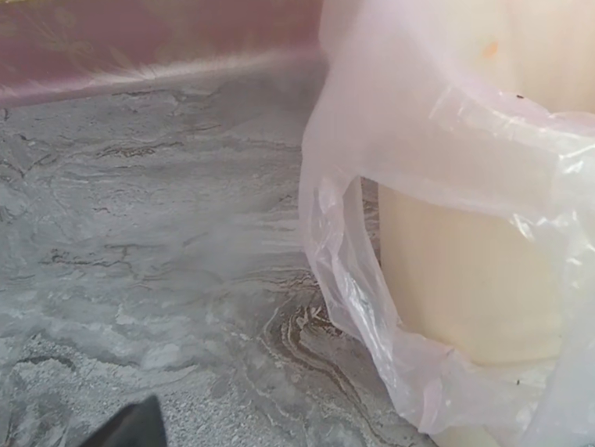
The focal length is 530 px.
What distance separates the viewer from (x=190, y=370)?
0.40m

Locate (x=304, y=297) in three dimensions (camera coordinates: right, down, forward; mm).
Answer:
(10, 50, 422)

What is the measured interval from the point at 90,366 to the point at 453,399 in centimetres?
27.7

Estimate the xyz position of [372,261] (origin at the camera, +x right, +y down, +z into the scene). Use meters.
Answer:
(0.035, 0.015, 0.240)

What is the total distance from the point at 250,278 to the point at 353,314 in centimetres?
21.3

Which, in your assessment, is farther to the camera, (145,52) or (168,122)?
(145,52)

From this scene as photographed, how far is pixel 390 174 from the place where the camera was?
0.518ft

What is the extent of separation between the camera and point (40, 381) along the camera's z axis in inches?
16.15

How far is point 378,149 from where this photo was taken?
16.1cm

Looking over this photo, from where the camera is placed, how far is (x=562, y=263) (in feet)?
0.43

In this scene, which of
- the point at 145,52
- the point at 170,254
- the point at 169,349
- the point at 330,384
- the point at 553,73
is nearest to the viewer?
the point at 553,73

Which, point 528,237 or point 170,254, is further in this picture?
point 170,254

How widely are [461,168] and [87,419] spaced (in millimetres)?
325

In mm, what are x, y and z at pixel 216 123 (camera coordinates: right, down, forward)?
(-77, -98, 557)

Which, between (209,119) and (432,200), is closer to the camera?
(432,200)

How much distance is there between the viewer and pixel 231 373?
0.40 meters

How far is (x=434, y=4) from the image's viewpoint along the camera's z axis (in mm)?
287

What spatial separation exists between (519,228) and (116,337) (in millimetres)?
349

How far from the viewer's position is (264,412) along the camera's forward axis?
37.6cm

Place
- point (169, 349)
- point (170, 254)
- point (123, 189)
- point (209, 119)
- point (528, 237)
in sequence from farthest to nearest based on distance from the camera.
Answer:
point (209, 119)
point (123, 189)
point (170, 254)
point (169, 349)
point (528, 237)

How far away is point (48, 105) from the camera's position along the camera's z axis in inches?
23.49

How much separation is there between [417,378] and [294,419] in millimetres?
164

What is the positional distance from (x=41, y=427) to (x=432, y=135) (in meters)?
0.34
